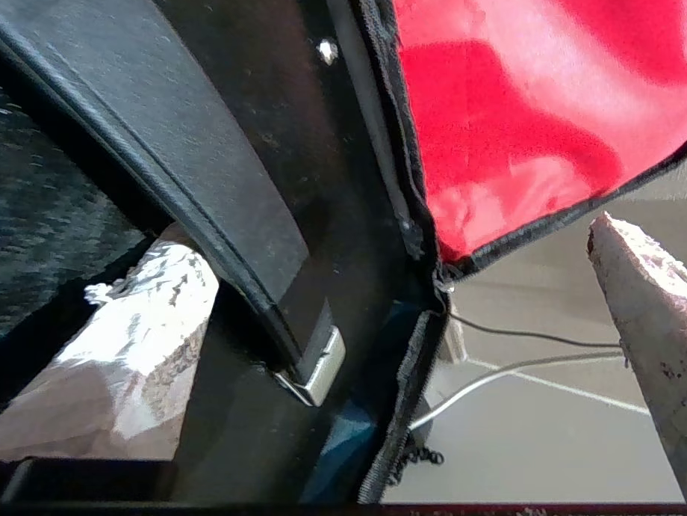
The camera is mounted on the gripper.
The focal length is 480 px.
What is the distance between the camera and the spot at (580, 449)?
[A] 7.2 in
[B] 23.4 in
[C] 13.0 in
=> B
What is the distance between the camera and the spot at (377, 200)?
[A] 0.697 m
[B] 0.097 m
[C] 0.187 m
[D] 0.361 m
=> C
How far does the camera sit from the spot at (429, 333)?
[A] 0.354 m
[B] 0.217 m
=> B
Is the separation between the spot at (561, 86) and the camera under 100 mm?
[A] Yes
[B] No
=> B
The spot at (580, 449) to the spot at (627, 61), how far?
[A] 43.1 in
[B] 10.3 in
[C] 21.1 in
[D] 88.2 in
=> C
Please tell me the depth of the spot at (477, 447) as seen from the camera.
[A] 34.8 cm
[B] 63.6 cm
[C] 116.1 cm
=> B
